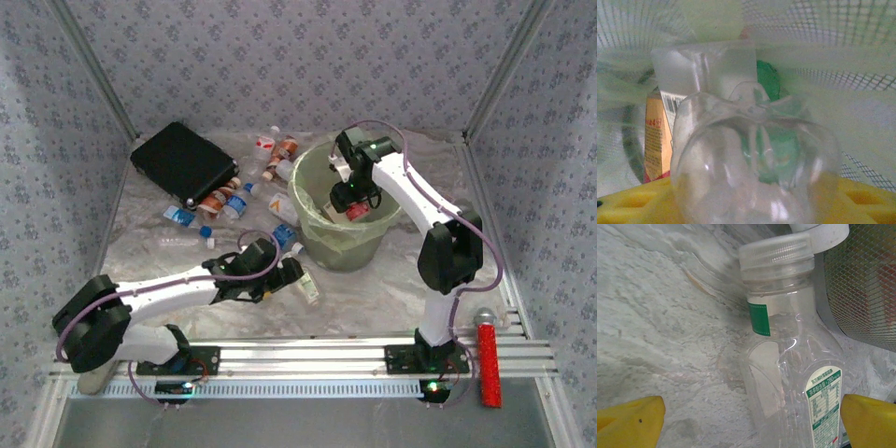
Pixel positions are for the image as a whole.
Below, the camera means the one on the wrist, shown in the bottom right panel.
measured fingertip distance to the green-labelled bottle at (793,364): 32mm
